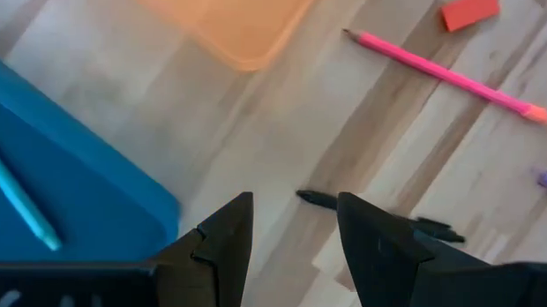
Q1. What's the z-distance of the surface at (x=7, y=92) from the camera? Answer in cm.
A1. Depth: 20.0 cm.

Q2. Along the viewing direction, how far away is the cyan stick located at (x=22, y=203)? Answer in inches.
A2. 7.7 in from the camera.

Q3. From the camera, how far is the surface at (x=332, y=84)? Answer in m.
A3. 0.220 m from the camera.

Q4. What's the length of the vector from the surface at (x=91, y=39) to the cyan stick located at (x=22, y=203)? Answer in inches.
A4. About 4.9 in apart.

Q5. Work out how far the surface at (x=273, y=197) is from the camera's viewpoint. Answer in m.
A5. The camera is 0.221 m from the surface at (x=273, y=197).

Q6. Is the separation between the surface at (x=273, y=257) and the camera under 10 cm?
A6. no

